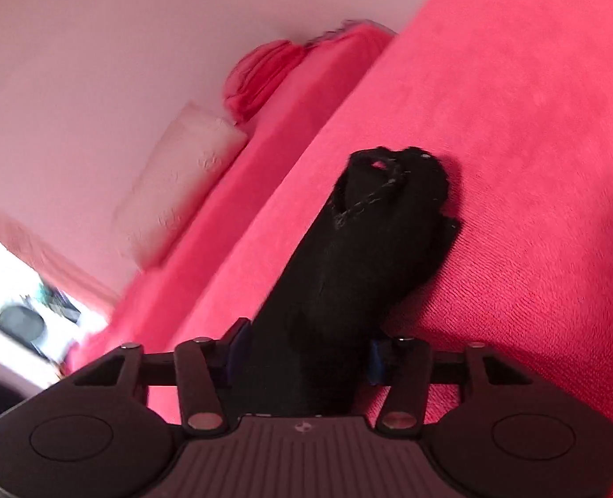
[request] the depth at the spot at pixel (66, 100)?
[reply] 1.035 metres
[request] Let me know whether the spot at pixel (437, 72) is farther from the camera than 0.5 metres. Return a boolean.
[reply] false
[request] What's the range from the camera to the spot at pixel (285, 50)?
[reply] 1.015 metres
[request] I'd like the distance from the camera to the spot at pixel (183, 36).
[reply] 1.092 metres
[request] What's the depth of the spot at pixel (508, 62) in this frame?
[reply] 0.151 metres
